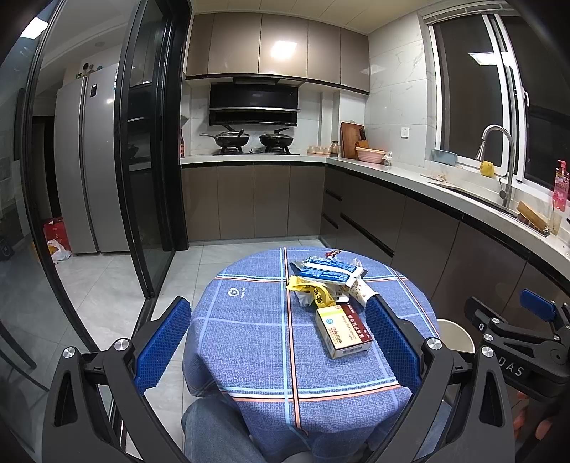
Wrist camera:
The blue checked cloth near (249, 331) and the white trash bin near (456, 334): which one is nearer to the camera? The blue checked cloth.
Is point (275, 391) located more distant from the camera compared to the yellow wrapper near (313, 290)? No.
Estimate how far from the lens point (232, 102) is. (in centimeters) 179.8 centimeters.
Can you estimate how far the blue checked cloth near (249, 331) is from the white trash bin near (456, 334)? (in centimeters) 61.6 centimeters.
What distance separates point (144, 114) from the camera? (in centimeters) 104.8 centimeters.
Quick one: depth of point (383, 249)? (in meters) 1.132 meters.
